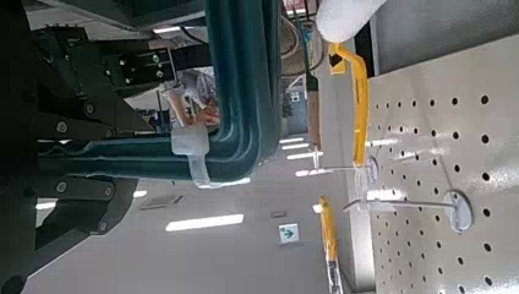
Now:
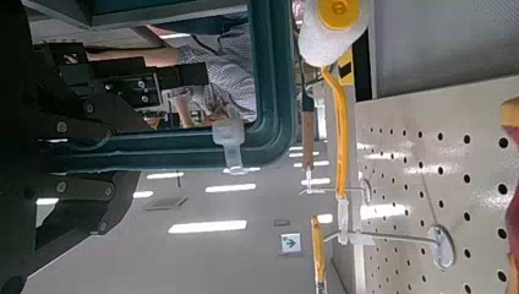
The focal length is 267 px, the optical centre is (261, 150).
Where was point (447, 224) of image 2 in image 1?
[464, 187]
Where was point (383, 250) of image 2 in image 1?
[393, 224]
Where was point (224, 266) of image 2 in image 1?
[224, 260]
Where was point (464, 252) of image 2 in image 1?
[483, 212]
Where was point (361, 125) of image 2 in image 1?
hidden
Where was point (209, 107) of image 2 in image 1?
[204, 100]
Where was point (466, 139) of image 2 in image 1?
[484, 99]
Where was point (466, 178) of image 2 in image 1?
[485, 138]
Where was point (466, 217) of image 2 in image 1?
[485, 177]
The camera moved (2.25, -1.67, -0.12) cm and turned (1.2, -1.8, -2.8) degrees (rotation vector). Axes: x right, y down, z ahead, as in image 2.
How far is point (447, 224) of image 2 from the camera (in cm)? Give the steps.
In image 1: (464, 187)
Lens distortion: small
With the camera's turn undone = (464, 187) rotated by (-1.2, 1.8, 2.8) degrees = (476, 204)
Shift in x = 476 − 447 = 29 px
Pixels from centre = 476 − 261 = 215 px
Depth = (focal length × move right − pixels from centre × move ahead) ÷ shift = (267 × 2.25 − 215 × (-0.12)) ÷ 29 = (600.75 − (-25.8)) ÷ 29 = 626.55 ÷ 29 = 21.6 cm
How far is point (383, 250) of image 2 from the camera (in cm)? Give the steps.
In image 1: (393, 224)
Lens distortion: small
With the camera's turn undone = (393, 224) rotated by (-1.2, 1.8, 2.8) degrees = (400, 238)
Shift in x = 400 − 383 = 17 px
Pixels from centre = 400 − 261 = 139 px
Depth = (focal length × move right − pixels from centre × move ahead) ÷ shift = (267 × 2.25 − 139 × (-0.12)) ÷ 17 = (600.75 − (-16.68)) ÷ 17 = 617.43 ÷ 17 = 36.3 cm
